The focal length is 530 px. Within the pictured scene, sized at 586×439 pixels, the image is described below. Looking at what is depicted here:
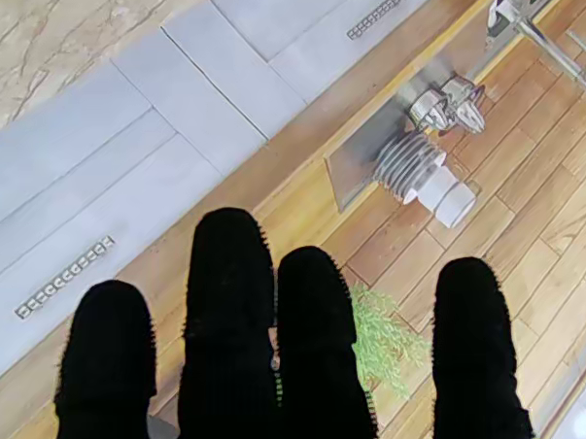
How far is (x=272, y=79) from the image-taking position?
45.7cm

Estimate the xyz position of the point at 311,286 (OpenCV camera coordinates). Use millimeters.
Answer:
(4, 14, 112)

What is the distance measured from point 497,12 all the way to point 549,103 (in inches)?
4.13

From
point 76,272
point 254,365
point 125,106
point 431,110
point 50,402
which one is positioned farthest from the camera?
point 431,110

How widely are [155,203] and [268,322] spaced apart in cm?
31.5

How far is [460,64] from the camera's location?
50.3cm

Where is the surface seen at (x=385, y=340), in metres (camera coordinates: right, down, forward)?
(0.074, 0.096, 0.411)

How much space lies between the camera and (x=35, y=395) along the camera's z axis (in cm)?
35.3

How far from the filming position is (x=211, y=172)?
424mm

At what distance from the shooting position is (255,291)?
0.353ft

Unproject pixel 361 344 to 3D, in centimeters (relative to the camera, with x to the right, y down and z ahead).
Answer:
(5.5, 9.8, 40.7)

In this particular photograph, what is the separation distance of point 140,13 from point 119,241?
0.511 feet

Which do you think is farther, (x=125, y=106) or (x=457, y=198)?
(x=457, y=198)

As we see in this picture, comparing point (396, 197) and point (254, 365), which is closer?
point (254, 365)

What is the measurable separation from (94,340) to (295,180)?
1.089 feet

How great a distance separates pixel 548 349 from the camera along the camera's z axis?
434 mm

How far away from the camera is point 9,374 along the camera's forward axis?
35.0 centimetres

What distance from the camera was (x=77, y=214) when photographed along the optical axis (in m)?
0.39

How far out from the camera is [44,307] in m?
0.37

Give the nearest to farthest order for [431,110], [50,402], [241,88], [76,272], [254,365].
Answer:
[254,365] < [50,402] < [76,272] < [241,88] < [431,110]

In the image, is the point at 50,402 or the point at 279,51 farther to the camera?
the point at 279,51

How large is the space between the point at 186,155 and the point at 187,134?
0.68 inches

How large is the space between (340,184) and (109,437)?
0.36 m
